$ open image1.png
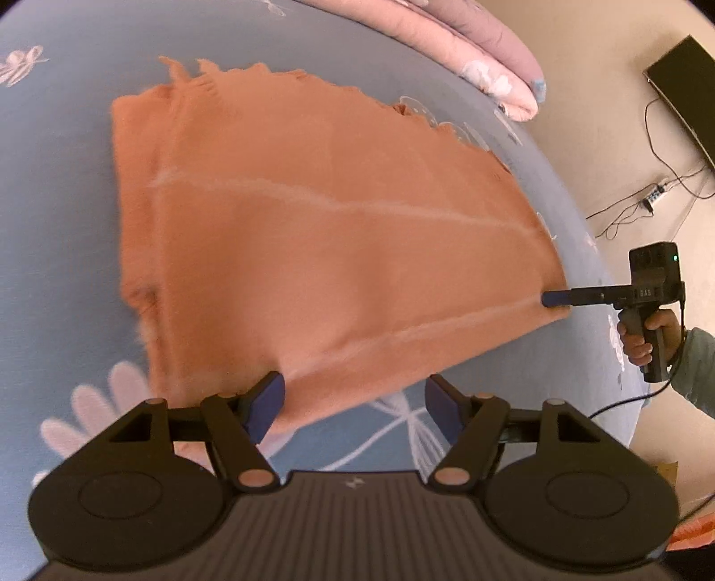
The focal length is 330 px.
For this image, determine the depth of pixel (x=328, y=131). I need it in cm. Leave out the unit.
23.0

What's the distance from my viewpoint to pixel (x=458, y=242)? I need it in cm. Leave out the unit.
26.3

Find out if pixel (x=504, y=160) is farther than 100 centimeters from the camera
nope

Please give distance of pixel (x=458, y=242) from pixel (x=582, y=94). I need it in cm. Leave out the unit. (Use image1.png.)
147.1

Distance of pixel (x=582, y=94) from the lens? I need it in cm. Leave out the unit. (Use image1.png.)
100.7

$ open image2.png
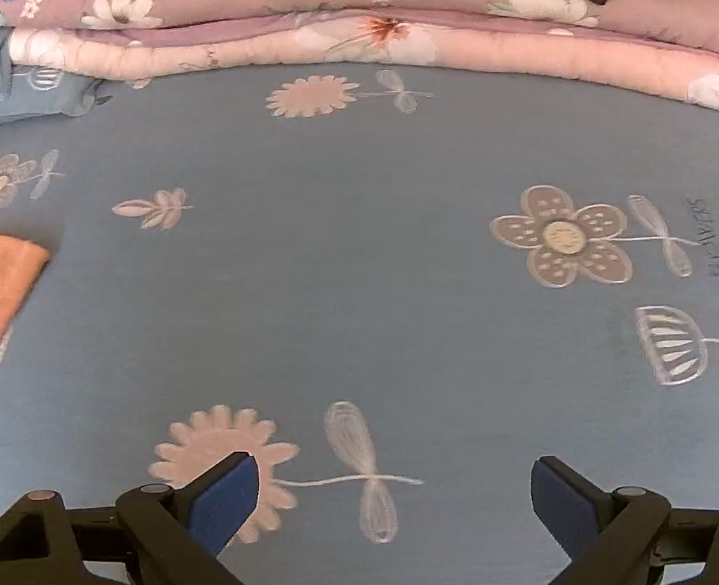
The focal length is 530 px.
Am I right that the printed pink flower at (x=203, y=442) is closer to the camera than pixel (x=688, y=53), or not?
yep

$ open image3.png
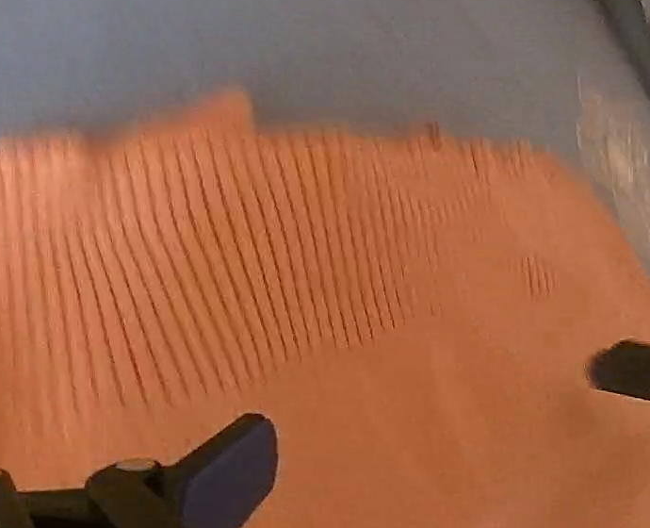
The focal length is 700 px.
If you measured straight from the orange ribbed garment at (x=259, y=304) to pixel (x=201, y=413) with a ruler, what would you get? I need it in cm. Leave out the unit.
4.2

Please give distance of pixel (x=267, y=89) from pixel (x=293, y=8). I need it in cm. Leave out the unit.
5.6

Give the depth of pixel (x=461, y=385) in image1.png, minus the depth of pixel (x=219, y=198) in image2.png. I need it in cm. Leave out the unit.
-47.1

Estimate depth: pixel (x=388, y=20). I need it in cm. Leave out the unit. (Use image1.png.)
51.2

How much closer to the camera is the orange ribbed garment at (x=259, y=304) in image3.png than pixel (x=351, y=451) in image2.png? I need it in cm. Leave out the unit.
25.1

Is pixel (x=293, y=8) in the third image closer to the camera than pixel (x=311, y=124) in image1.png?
nope

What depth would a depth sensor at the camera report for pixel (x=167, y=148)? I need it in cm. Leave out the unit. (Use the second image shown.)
77.2

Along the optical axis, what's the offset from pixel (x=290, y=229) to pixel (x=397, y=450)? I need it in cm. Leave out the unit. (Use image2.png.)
-17.5

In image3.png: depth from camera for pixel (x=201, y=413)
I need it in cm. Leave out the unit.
18.9

